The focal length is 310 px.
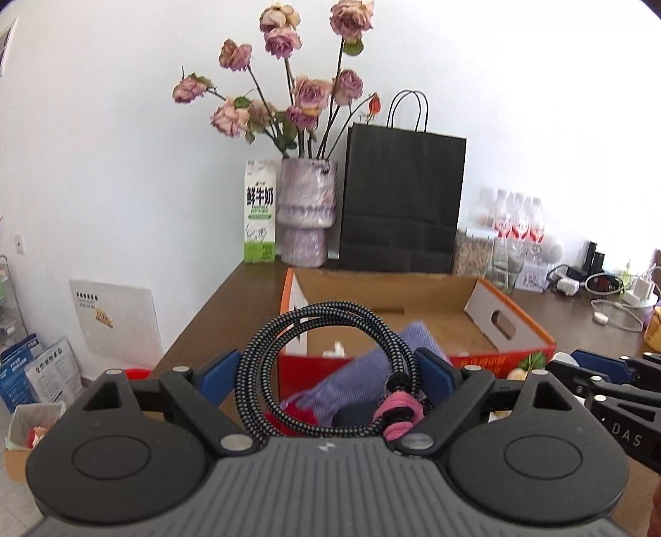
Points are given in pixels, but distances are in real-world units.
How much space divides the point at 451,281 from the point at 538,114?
61.2 cm

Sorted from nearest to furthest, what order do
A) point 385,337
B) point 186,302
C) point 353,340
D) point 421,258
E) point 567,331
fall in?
point 385,337 → point 353,340 → point 567,331 → point 421,258 → point 186,302

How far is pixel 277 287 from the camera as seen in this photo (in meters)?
0.590

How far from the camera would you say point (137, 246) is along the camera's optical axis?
0.819 m

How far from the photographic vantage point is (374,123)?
66.9cm

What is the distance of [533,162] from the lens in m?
0.676

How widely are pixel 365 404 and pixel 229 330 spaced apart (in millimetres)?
250

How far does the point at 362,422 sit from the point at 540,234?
755mm

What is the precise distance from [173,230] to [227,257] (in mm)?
184

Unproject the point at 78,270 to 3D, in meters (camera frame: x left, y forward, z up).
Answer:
(0.917, 0.860, 0.022)

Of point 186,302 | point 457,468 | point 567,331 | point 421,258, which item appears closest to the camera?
point 457,468

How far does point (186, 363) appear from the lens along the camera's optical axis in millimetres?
349

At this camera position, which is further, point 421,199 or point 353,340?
point 421,199

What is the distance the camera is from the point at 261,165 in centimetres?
65.2

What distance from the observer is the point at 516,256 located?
65.9cm

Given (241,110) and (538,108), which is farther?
(538,108)

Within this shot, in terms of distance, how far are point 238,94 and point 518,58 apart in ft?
2.546

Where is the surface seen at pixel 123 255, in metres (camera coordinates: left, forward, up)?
(0.654, 0.833, 0.066)

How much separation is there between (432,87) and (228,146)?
1.771 ft

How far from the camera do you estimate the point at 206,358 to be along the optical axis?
1.196 feet

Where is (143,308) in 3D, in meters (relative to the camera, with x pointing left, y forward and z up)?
(0.613, 0.892, -0.108)

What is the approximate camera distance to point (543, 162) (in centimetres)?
67.3

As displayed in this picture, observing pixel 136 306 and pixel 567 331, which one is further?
pixel 136 306
